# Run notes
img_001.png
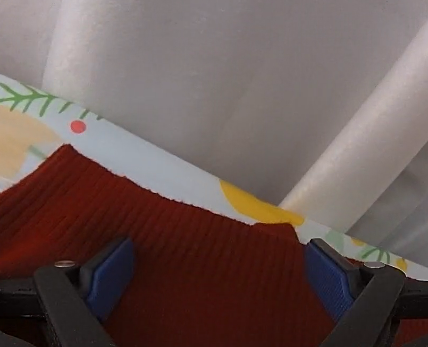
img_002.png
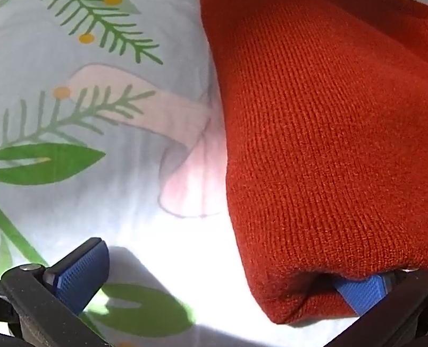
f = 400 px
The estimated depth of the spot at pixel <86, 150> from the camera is 7.4in.
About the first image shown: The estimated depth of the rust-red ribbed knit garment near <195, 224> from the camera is 6.4in.
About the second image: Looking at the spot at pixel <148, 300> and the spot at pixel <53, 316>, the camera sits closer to the spot at pixel <53, 316>.
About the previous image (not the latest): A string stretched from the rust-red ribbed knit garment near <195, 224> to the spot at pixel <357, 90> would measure 5.4in.
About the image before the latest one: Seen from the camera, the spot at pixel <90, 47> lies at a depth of 8.7in.
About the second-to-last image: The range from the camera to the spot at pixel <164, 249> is 5.9in.
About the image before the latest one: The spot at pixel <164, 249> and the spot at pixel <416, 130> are 6.4in apart.
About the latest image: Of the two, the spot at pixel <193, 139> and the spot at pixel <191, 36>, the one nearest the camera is the spot at pixel <193, 139>.
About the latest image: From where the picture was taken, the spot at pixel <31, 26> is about 8.8in away.
